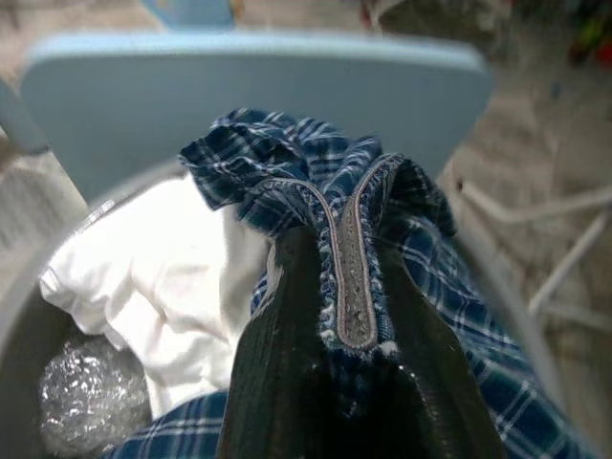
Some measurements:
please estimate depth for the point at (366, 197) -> Approximately 8.4 cm
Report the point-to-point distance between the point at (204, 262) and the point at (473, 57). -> Approximately 26.6 cm
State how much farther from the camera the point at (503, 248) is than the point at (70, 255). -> Approximately 86.8 cm
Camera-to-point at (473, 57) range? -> Approximately 31.5 cm
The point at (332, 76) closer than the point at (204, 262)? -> No
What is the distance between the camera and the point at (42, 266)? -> Approximately 26.1 cm
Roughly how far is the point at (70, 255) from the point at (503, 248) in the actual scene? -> Approximately 113.7 cm
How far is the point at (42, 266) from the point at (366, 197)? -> Approximately 26.2 cm
